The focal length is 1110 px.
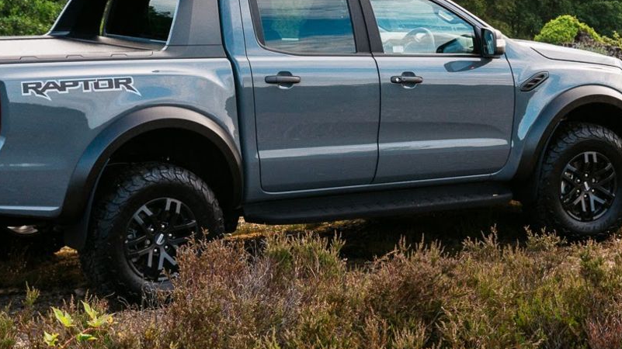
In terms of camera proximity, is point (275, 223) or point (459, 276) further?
point (275, 223)

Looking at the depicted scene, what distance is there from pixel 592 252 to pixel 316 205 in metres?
2.03

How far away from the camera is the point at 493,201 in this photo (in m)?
7.99

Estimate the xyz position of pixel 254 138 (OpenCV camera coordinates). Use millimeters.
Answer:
(-350, -230, 7111)

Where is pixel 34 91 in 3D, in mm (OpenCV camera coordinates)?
(-1504, -466, 6364)

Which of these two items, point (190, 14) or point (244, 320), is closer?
point (244, 320)

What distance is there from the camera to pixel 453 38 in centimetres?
794

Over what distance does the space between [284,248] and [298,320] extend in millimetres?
1249

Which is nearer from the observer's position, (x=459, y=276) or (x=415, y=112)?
(x=459, y=276)

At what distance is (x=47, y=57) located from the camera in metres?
6.49

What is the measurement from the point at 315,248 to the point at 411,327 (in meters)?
1.24

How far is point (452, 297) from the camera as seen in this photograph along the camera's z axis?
5.20 m

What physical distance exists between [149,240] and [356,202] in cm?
141

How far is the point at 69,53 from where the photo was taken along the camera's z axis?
6.88 metres

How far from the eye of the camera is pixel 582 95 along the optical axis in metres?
8.32

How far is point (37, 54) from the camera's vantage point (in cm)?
672

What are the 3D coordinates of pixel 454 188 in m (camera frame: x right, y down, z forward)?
(1.03, 0.11, 7.96)

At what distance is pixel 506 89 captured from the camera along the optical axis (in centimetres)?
804

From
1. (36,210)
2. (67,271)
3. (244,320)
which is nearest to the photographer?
(244,320)

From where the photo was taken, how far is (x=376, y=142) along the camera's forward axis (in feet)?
24.7

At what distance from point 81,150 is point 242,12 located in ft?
4.62

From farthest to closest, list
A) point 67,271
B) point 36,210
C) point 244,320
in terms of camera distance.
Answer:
point 67,271 > point 36,210 > point 244,320

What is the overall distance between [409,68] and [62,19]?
255 cm
